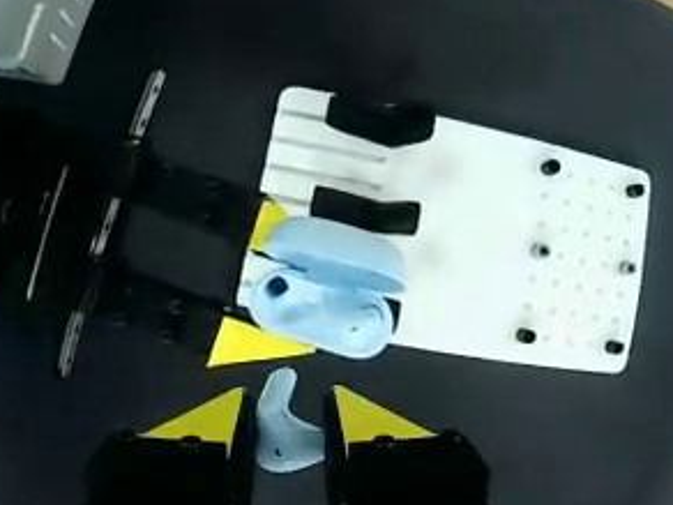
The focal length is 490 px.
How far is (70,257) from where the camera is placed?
0.560 ft

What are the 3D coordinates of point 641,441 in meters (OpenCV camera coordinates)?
(0.260, 0.164, 0.332)

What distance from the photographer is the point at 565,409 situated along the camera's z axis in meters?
0.331

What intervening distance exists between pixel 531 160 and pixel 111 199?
280 millimetres

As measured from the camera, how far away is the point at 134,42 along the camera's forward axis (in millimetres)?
330

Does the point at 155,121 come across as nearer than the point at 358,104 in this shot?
No

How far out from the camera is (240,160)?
33.0 centimetres

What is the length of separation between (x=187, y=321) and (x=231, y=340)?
0.018 metres

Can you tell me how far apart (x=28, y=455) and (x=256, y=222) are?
0.319 m

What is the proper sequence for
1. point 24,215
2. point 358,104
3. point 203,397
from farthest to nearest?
point 203,397 > point 358,104 > point 24,215

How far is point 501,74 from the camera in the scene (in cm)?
33.9

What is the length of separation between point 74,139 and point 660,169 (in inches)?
16.34

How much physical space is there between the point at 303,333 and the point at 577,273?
250mm

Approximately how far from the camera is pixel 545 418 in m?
0.330

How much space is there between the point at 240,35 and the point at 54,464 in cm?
36.9

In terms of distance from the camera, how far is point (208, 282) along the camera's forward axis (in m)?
0.325

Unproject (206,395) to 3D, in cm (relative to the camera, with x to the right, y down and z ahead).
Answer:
(-8.9, 10.1, 32.2)

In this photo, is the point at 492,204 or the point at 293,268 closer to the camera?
the point at 293,268

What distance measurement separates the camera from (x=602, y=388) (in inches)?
13.08

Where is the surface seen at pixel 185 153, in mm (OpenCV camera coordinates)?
(-106, -70, 328)

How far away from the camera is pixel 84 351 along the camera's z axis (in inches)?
12.57

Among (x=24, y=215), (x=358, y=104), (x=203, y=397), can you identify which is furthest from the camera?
(x=203, y=397)

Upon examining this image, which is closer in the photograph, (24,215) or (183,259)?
(24,215)
